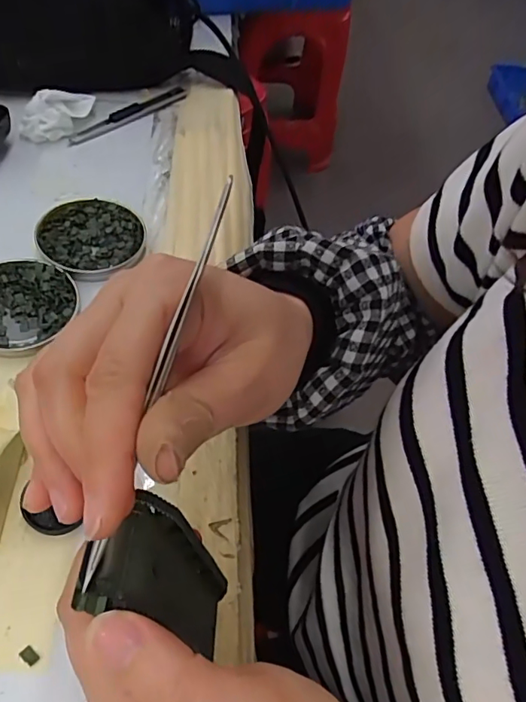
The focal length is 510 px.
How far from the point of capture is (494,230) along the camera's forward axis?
0.937 ft

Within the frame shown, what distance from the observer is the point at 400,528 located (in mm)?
235

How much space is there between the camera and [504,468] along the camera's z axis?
0.702 feet

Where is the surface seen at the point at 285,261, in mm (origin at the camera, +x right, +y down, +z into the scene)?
(7, -37, 249)

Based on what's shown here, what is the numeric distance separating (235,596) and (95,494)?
0.14 metres

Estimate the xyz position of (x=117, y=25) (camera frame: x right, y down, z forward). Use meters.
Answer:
(-0.140, -0.290, 0.494)

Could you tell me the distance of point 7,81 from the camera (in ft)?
1.58

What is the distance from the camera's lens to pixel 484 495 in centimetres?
21.3

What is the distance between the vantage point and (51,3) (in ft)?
1.53

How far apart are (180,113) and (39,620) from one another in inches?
17.56

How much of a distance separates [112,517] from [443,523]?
0.15 metres

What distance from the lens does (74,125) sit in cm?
45.7

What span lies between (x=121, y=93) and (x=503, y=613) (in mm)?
518

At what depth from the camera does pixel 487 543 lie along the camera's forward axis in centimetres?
20.3

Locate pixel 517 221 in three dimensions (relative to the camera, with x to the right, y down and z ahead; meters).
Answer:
(0.111, -0.055, 0.270)

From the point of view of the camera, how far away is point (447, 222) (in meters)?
0.32
